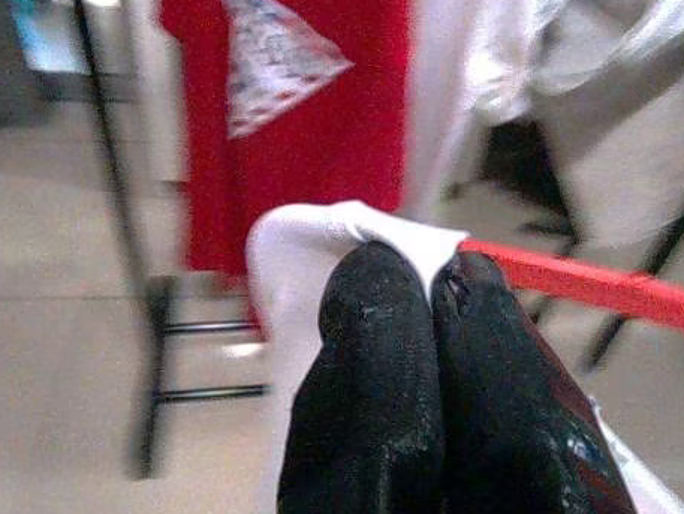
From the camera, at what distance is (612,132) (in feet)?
2.447

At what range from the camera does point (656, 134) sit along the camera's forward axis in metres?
0.708

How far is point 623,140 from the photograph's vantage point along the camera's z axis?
737 millimetres

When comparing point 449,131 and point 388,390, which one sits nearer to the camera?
point 388,390

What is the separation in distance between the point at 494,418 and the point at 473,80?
581 mm

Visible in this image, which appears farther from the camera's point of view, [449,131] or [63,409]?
[63,409]

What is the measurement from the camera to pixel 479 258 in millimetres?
89

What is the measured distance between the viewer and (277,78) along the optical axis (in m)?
0.666

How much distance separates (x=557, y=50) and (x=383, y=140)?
0.286m

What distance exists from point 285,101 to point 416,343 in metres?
0.639

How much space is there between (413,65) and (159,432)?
0.651m

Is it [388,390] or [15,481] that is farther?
[15,481]

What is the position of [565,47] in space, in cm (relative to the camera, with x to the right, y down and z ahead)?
(27.7, -26.0, 73.0)

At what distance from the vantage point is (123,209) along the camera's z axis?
2.547ft

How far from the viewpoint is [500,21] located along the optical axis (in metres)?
0.564

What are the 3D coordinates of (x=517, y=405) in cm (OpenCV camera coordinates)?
(1.8, 1.5, 6.1)

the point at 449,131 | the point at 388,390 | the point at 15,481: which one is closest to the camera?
the point at 388,390

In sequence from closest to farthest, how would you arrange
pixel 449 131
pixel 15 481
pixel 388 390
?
pixel 388 390, pixel 449 131, pixel 15 481

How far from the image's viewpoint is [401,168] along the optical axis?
0.630 m

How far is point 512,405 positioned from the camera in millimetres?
61

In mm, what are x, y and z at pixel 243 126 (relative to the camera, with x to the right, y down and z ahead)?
(-117, -155, 727)

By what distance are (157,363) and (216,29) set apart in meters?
0.530

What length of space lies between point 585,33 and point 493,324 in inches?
30.66
